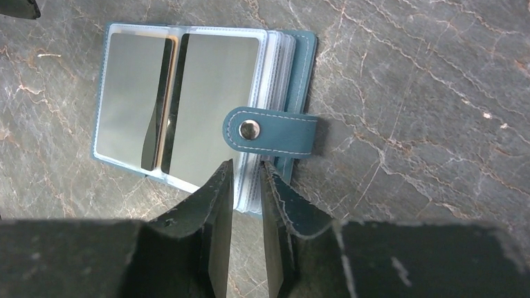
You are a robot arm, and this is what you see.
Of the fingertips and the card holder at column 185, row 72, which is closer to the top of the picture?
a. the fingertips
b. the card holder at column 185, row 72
b.
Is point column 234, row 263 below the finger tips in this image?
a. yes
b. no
a.
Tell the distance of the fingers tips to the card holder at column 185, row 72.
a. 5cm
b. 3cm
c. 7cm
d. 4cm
c.
